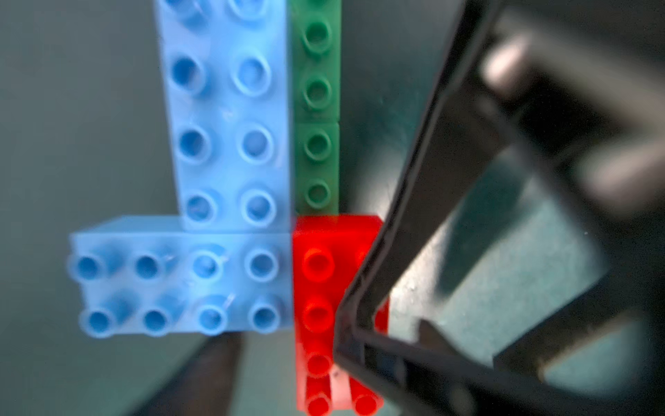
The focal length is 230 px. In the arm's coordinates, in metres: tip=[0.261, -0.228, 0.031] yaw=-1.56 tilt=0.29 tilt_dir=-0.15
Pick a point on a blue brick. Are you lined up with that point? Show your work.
Blue brick: pixel (162, 279)
Spot straight below the gripper: (330, 334)
Gap right in the image ≈ -0.055 m
Gap up in the image ≈ 0.031 m
Image right, in the arm's axes = (cos(yaw), sin(yaw)) = (cos(-1.56), sin(-1.56)) = (0.011, -1.000)
Image up, in the arm's axes = (-sin(yaw), cos(yaw)) = (1.000, 0.011)
Move = gap right * image right + gap up * image up = -0.055 * (0.011, -1.000) + 0.031 * (1.000, 0.011) = (0.030, 0.055) m
Target = tip + move = (0.261, -0.228) + (0.030, 0.055) = (0.291, -0.173) m
Distance to move = sqrt(0.030^2 + 0.055^2) = 0.063 m
Lined up (within 0.02 m)? 0.063 >= 0.02, so no
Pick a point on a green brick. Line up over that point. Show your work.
Green brick: pixel (317, 137)
Spot straight below the gripper: (330, 334)
Gap right in the image ≈ -0.004 m
Gap up in the image ≈ 0.073 m
Image right, in the arm's axes = (cos(yaw), sin(yaw)) = (cos(-1.56), sin(-1.56)) = (0.011, -1.000)
Image up, in the arm's axes = (-sin(yaw), cos(yaw)) = (1.000, 0.011)
Move = gap right * image right + gap up * image up = -0.004 * (0.011, -1.000) + 0.073 * (1.000, 0.011) = (0.073, 0.005) m
Target = tip + move = (0.261, -0.228) + (0.073, 0.005) = (0.334, -0.223) m
Distance to move = sqrt(0.073^2 + 0.005^2) = 0.073 m
Lined up already (within 0.02 m)? 0.073 >= 0.02, so no
